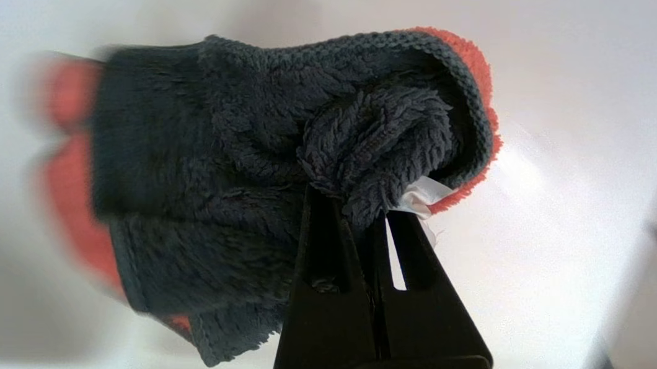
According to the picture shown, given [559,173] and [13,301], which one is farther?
[559,173]

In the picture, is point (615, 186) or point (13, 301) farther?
point (615, 186)

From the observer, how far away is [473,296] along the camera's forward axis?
290 millimetres

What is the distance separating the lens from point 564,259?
312mm

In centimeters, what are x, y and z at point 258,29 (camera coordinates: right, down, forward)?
(-3.5, -7.7, 19.7)

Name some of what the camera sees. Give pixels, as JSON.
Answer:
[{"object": "towel", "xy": [248, 194]}]

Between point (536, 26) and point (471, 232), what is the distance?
140 millimetres

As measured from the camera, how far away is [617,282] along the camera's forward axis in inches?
13.43

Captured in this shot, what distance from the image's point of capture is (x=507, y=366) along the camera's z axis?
0.32 m

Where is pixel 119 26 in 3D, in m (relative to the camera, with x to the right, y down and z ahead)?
(-0.096, -0.073, 0.180)

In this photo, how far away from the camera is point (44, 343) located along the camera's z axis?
0.20m

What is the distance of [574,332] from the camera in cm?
33.7

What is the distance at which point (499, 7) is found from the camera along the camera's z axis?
0.24 m

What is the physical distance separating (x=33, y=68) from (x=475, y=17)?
235 mm

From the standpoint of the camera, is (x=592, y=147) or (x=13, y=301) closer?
(x=13, y=301)

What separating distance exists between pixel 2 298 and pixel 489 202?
11.22 inches

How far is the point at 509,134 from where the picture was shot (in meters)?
0.27

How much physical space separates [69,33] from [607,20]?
0.32m
